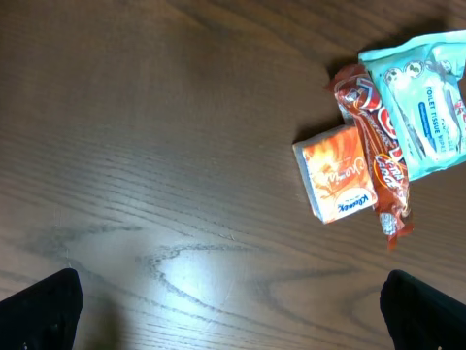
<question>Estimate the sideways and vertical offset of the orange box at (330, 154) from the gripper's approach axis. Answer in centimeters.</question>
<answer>Move the gripper 8.3 centimeters to the right and 2.6 centimeters down.</answer>
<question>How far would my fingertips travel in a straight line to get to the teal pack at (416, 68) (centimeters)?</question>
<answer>24.7 centimeters, roughly.</answer>
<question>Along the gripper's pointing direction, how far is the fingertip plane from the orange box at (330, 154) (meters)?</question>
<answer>0.170 meters from the fingertips.</answer>
